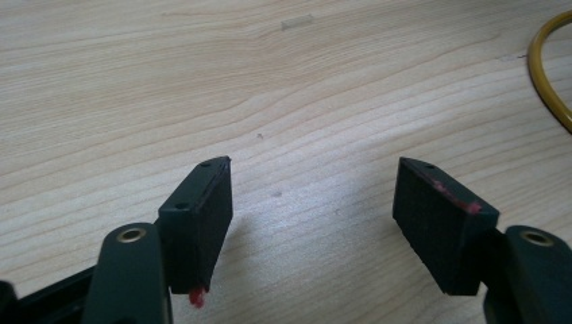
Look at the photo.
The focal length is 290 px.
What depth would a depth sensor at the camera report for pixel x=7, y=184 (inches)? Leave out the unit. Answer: 5.0
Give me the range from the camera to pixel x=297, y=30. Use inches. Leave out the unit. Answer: 7.1
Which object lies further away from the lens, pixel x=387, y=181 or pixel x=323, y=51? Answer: pixel x=323, y=51
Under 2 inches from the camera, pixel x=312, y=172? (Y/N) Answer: N.
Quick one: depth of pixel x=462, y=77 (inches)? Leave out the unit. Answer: 6.2
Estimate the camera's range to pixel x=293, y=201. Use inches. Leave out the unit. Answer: 4.7
